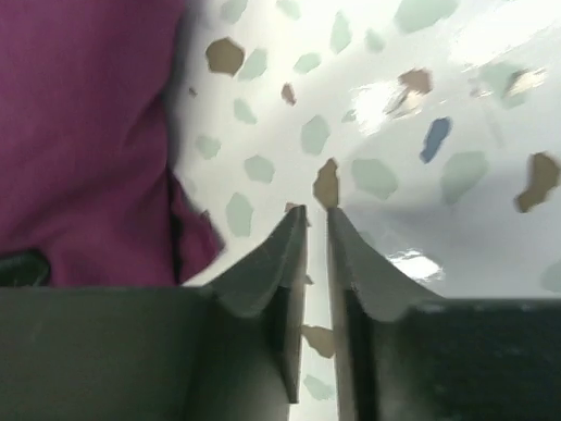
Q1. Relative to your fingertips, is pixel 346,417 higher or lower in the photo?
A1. lower

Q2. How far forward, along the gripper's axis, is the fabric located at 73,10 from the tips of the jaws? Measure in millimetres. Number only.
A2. 47

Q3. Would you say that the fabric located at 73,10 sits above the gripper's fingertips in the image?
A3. yes

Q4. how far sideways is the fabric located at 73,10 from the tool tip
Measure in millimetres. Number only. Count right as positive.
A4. -80

